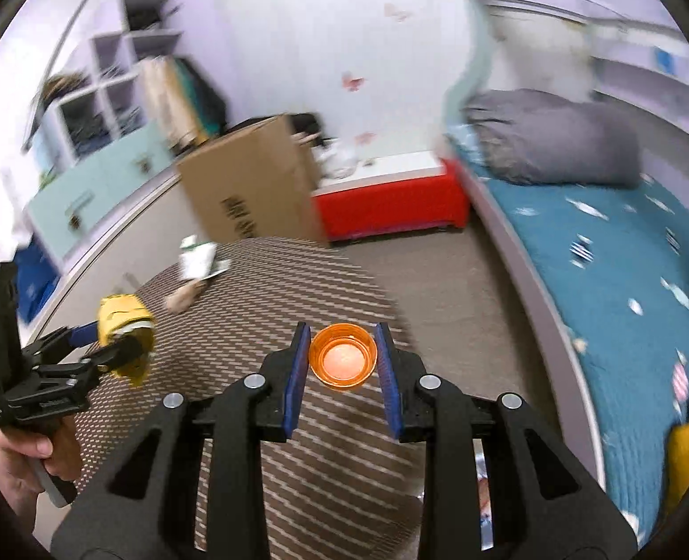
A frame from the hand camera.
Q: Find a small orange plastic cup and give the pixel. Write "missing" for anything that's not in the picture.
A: column 344, row 357
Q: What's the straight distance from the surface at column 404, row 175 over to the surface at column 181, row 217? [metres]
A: roughly 1.097 m
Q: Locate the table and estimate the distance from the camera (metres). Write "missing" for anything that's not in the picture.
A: column 253, row 308, 0.324 m
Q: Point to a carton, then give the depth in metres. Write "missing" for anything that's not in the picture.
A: column 197, row 259, 0.378 m
